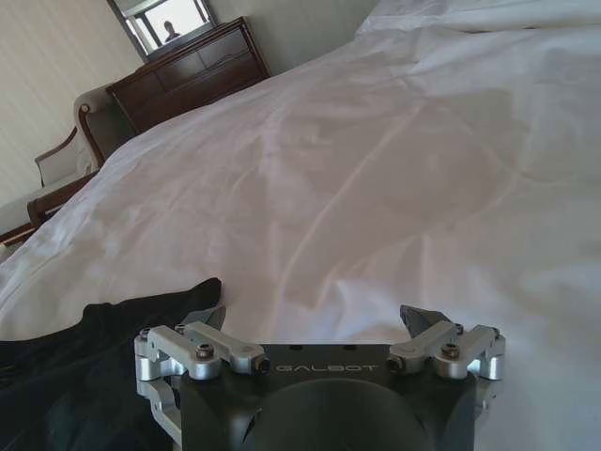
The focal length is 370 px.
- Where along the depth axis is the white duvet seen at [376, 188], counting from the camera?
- 383 mm
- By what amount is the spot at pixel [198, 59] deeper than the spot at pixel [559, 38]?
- 2245 mm
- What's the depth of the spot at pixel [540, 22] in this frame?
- 550 mm
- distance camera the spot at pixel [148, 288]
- 409 mm
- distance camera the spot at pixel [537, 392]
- 164 mm
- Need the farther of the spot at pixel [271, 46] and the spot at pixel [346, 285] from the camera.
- the spot at pixel [271, 46]
